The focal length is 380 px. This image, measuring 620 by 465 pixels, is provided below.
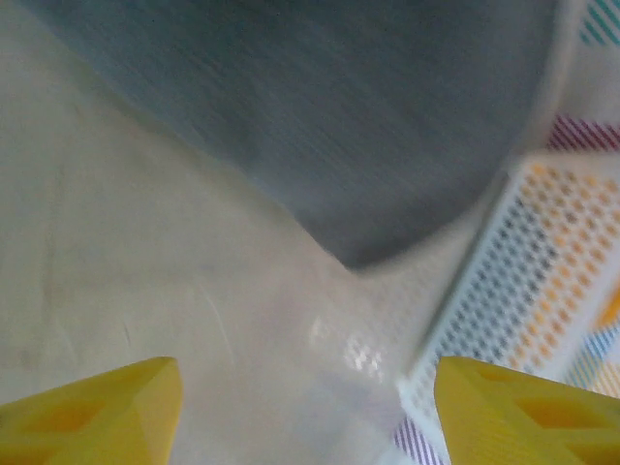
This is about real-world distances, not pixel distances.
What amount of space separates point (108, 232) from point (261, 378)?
0.352 feet

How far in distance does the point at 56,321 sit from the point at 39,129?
0.148ft

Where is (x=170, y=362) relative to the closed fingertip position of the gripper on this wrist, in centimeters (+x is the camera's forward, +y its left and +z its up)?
(-0.6, 3.2, 0.6)

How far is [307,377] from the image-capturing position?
0.21 metres

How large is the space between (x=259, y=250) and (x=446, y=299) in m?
0.28

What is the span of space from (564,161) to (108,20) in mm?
362

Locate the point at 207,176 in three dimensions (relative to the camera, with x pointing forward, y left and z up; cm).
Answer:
(10.4, 2.6, 1.6)

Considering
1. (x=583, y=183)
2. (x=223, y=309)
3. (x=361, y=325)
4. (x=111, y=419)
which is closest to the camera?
(x=111, y=419)

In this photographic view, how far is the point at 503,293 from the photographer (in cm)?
33.0

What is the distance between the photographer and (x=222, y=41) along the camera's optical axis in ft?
0.29

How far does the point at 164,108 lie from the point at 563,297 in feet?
1.07

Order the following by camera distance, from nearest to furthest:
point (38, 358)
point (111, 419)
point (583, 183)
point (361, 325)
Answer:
point (111, 419) → point (38, 358) → point (361, 325) → point (583, 183)

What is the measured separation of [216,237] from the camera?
0.380 ft

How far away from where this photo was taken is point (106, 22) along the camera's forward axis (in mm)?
71

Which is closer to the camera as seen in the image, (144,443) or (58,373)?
(144,443)

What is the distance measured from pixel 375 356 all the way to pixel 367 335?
0.04 m

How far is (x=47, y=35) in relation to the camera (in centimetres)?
6.6

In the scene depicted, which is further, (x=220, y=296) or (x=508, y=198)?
(x=508, y=198)

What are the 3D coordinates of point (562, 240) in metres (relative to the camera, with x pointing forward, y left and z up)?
(0.305, -0.209, -0.006)

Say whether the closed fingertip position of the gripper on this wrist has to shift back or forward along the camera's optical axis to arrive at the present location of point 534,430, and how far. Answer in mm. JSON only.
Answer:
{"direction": "back", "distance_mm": 34}

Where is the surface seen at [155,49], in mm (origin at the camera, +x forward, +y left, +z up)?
(79, 31, 38)

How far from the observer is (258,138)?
4.18 inches

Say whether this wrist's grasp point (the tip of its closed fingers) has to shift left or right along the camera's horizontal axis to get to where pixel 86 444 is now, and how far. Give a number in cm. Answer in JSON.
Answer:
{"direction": "left", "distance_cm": 3.3}

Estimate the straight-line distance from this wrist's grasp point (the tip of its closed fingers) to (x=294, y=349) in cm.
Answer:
9.3

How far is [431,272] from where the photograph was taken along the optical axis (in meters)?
0.30

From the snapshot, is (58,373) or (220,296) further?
(220,296)

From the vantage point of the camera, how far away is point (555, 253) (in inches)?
12.09
